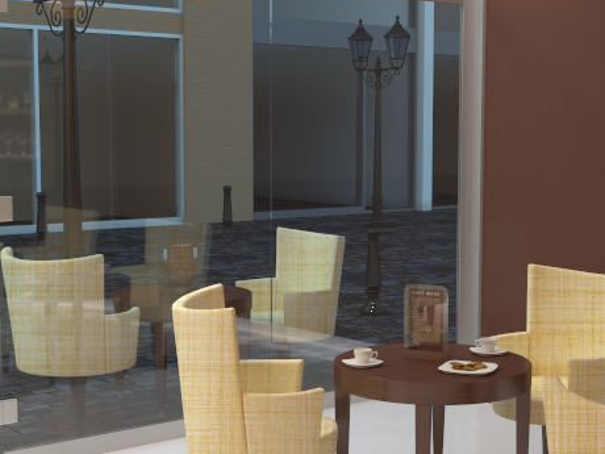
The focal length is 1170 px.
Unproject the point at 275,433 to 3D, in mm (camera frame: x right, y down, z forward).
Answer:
(-104, 804, 4541)

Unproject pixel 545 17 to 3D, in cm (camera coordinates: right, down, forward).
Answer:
(151, -130, 718)

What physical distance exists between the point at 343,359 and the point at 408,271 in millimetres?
2429

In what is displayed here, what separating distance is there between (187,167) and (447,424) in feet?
6.85

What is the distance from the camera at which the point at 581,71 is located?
22.9ft

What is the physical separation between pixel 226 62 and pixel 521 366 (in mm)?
2503

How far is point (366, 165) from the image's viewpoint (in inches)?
281

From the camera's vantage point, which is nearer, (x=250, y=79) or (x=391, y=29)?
(x=250, y=79)

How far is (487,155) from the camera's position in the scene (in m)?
7.63

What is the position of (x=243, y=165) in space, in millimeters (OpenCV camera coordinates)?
(-326, -347, 6588)

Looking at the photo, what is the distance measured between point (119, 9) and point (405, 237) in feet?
7.86

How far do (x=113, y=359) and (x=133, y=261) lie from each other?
20.7 inches

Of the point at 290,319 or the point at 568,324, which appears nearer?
the point at 568,324

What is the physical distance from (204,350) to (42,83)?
1948mm

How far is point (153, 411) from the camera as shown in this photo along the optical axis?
20.8 feet

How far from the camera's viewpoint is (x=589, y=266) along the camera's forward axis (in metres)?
7.00

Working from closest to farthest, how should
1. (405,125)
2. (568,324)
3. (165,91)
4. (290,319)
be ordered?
(568,324), (165,91), (290,319), (405,125)

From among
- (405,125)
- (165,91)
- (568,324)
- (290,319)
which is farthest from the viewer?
(405,125)

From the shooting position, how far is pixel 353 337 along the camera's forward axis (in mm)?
7176

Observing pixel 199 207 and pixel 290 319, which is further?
pixel 290 319

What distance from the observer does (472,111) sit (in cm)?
767

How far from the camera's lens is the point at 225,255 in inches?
258

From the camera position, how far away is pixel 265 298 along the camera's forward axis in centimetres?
674
